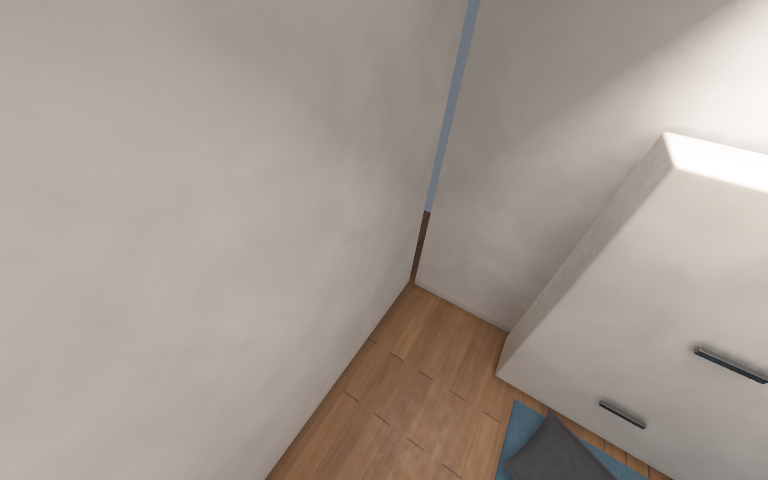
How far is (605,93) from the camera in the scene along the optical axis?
1084 millimetres

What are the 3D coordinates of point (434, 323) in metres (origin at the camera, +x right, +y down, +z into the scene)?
(0.384, 0.635, 2.119)

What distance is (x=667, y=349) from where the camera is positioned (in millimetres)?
1129

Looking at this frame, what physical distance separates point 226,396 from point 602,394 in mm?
1751

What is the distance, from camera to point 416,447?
1.55m

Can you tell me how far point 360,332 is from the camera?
178.5 centimetres

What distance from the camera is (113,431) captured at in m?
0.57

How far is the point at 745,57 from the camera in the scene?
2.850 ft

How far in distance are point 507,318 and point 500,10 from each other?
5.911 feet

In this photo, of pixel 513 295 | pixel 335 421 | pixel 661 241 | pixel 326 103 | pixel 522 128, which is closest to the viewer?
pixel 326 103

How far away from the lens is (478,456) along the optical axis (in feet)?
5.04

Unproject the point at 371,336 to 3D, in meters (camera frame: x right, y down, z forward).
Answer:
(-0.090, 0.694, 2.006)

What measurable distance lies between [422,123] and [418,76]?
0.769ft

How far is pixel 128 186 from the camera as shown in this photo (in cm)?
41.9

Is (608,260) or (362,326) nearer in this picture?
(608,260)

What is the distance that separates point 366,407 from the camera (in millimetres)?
1673

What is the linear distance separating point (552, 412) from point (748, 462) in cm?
73.8

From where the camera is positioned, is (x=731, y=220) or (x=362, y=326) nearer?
(x=731, y=220)

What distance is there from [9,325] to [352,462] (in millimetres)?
1574

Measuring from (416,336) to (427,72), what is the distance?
5.421 ft

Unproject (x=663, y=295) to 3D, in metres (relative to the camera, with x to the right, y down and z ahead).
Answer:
(1.026, 0.204, 1.023)

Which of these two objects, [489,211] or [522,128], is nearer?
[522,128]

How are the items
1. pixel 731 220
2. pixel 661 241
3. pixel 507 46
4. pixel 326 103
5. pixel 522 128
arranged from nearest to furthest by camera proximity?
1. pixel 326 103
2. pixel 731 220
3. pixel 661 241
4. pixel 507 46
5. pixel 522 128
